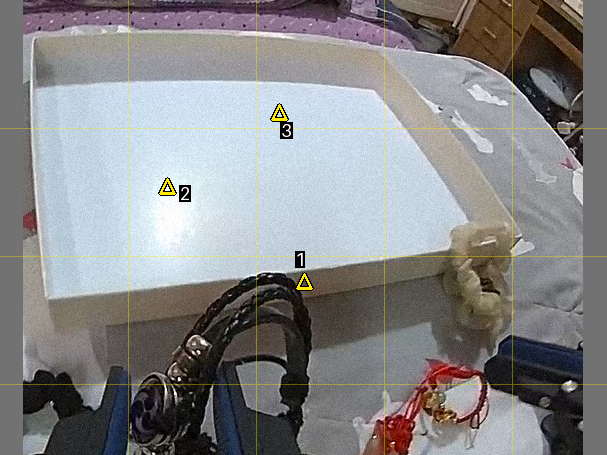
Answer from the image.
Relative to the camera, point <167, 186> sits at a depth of 11.4 inches.
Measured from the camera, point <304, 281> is 9.9 inches away.
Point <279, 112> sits 15.1 inches from the camera.
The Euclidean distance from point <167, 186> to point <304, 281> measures 4.3 inches.
